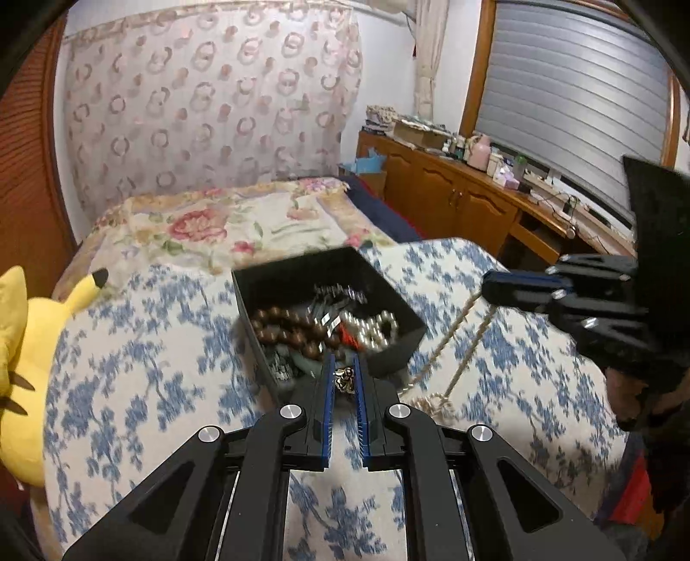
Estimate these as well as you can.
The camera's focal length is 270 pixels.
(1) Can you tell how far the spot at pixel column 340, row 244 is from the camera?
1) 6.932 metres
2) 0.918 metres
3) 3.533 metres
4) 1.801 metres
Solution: 2
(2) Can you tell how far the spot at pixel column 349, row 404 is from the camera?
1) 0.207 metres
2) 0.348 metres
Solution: 1
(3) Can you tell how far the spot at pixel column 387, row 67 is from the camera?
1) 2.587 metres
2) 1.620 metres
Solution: 2
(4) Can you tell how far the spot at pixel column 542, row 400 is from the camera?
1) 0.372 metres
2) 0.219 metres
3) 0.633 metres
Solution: 2
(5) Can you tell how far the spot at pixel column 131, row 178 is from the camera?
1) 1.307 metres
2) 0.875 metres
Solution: 1
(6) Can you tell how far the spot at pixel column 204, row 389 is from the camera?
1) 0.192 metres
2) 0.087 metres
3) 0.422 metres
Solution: 1
